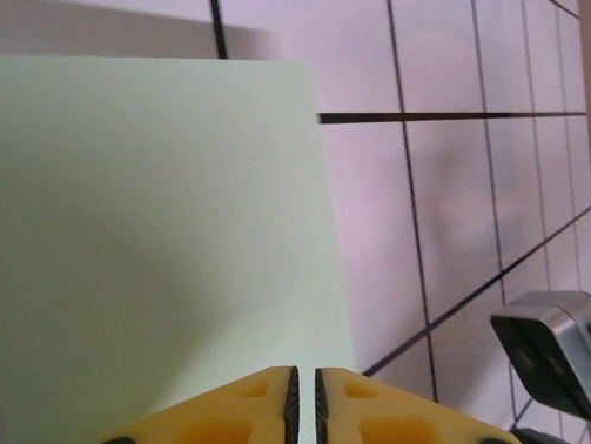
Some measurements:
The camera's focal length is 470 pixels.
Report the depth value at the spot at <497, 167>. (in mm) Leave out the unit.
293
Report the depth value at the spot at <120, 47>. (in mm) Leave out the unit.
112
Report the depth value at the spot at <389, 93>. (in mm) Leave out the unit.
202
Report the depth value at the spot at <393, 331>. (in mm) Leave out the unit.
198
